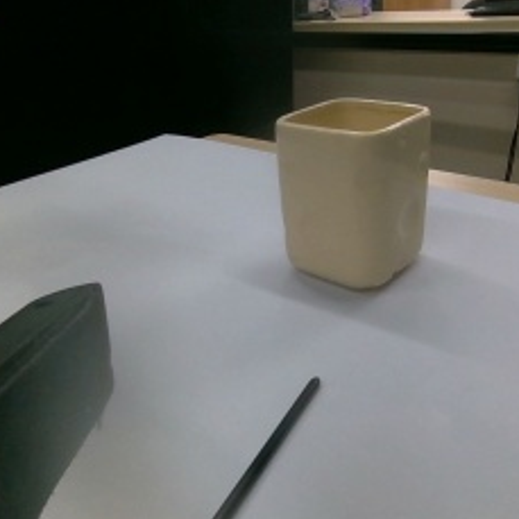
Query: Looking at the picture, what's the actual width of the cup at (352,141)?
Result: 95 mm
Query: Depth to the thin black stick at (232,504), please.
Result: 203 mm
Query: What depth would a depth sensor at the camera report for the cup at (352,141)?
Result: 280 mm
